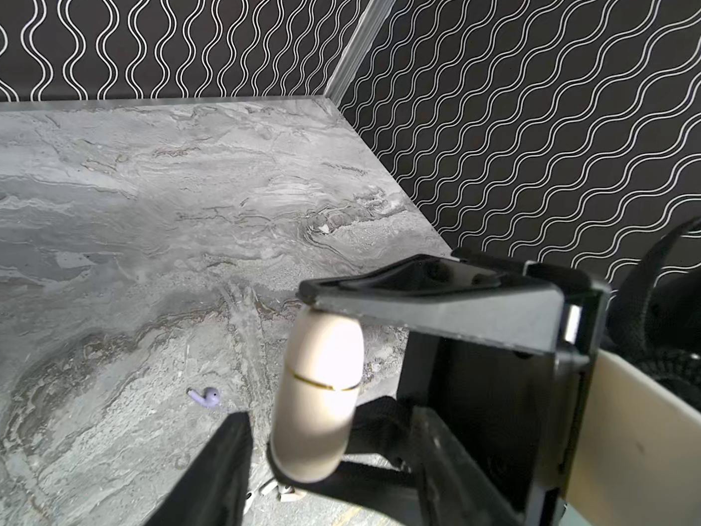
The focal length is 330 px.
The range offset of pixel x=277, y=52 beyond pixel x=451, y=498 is 600 mm.
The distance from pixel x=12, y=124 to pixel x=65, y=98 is 104 mm.
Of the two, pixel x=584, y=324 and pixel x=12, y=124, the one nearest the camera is pixel x=584, y=324.
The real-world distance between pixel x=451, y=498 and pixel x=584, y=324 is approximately 85 mm.
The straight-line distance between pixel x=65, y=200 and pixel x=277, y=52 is 488 mm.
